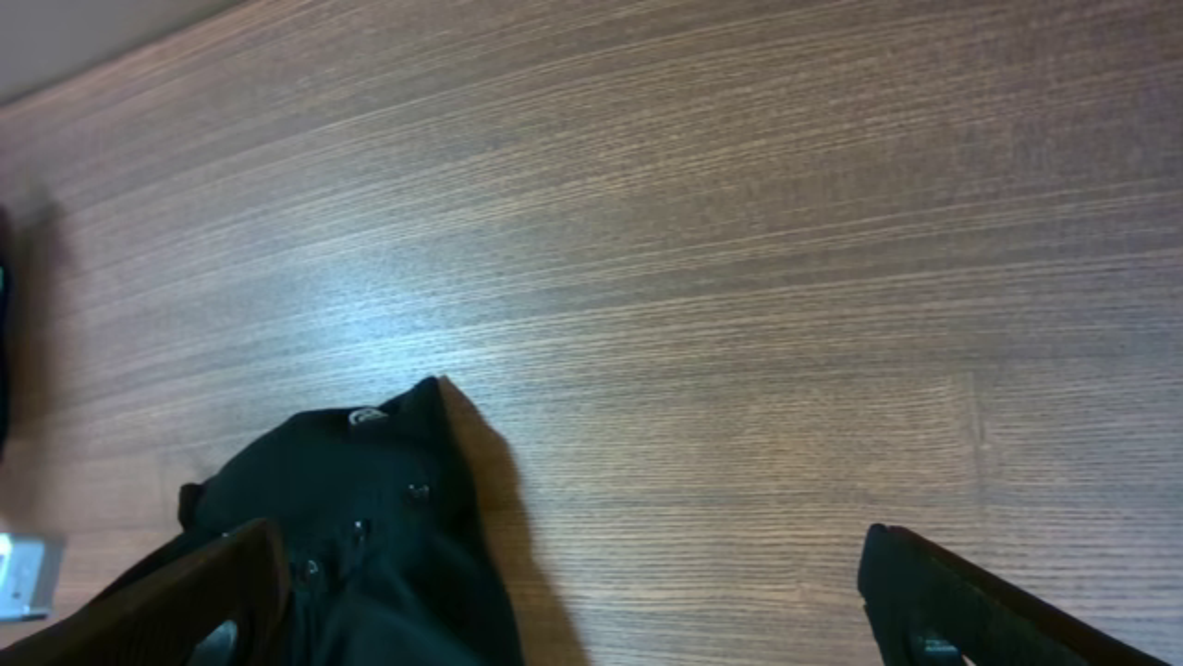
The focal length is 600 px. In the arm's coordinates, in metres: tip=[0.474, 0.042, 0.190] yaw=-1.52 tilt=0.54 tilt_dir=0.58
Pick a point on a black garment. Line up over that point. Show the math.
Black garment: at (355, 474)
Going straight down, the gripper lands at: (710, 419)
Gap right in the image ≈ -0.176 m
Gap up in the image ≈ -0.031 m
Image right, in the arm's axes = (cos(yaw), sin(yaw)) = (cos(-1.52), sin(-1.52)) = (0.051, -0.999)
Image up, in the arm's axes = (-sin(yaw), cos(yaw)) = (0.999, 0.051)
Move = gap right × image right + gap up × image up = -0.176 × (0.051, -0.999) + (-0.031) × (0.999, 0.051) = (-0.040, 0.174) m
Goal = tip + move = (0.474, 0.042) + (-0.040, 0.174) = (0.434, 0.216) m
Length of the move = √((-0.040)² + 0.174²) = 0.179 m
Lined up before the move (within 0.02 m)? 0.179 ≥ 0.02, so no
